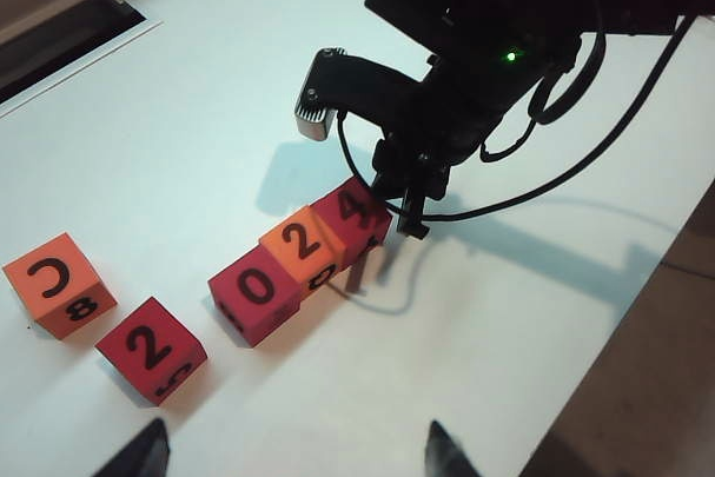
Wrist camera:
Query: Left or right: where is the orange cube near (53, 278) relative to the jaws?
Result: Left
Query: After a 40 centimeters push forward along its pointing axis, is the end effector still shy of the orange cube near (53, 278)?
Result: Nope
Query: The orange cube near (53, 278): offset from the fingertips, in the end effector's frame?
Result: Left by 20.8 centimeters; down by 14.4 centimeters; forward by 25.7 centimeters
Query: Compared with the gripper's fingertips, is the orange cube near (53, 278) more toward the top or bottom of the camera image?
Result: Top
